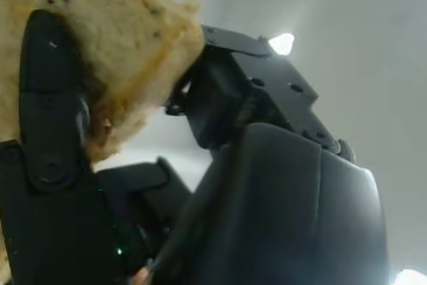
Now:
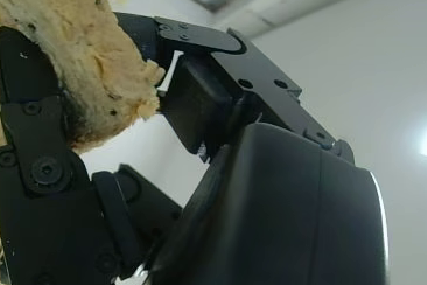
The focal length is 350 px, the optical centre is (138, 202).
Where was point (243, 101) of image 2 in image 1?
on the gripper
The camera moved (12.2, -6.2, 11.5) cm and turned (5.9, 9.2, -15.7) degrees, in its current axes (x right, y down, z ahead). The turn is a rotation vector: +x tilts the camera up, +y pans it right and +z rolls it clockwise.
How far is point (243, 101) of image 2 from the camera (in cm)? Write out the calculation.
In image 1: it moves with the camera, so can't triangulate
Depth ≈ 9.6 cm
